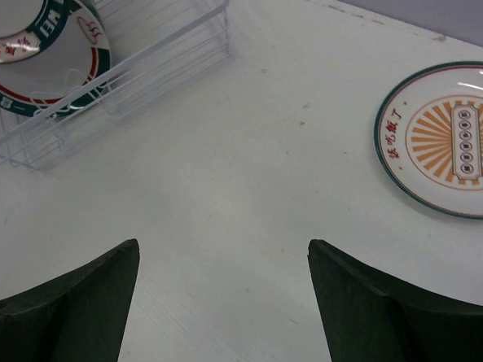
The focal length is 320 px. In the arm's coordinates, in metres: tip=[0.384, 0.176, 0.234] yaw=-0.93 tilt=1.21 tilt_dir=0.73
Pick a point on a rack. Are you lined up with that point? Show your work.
Rack: at (167, 42)
Spot straight below the gripper: (274, 289)
Error right in the picture ≈ -0.105 m
Error up in the picture ≈ 0.299 m
Picture right, in the arm's axes = (cos(yaw), sin(yaw)) = (cos(-0.93), sin(-0.93)) = (0.598, -0.802)
Picture up, in the arm's axes = (-sin(yaw), cos(yaw)) = (0.802, 0.598)
Move = error right × picture right + error up × picture up = -0.105 × (0.598, -0.802) + 0.299 × (0.802, 0.598) = (0.177, 0.263) m
Goal = tip + move = (0.384, 0.176) + (0.177, 0.263) = (0.561, 0.439) m
Distance to move = √(0.177² + 0.263²) = 0.317 m
Lined up (within 0.02 m)? 0.317 ≥ 0.02, so no
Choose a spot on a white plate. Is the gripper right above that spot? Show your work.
White plate: at (429, 121)
Spot straight below the gripper: (274, 289)
Error right in the picture ≈ 0.200 m
Error up in the picture ≈ 0.185 m
Picture right, in the arm's axes = (cos(yaw), sin(yaw)) = (cos(-0.93), sin(-0.93)) = (0.598, -0.802)
Picture up, in the arm's axes = (-sin(yaw), cos(yaw)) = (0.802, 0.598)
Move = error right × picture right + error up × picture up = 0.200 × (0.598, -0.802) + 0.185 × (0.802, 0.598) = (0.268, -0.050) m
Goal = tip + move = (0.384, 0.176) + (0.268, -0.050) = (0.652, 0.126) m
Distance to move = √(0.268² + (-0.050)²) = 0.273 m
Lined up (within 0.02 m)? 0.273 ≥ 0.02, so no
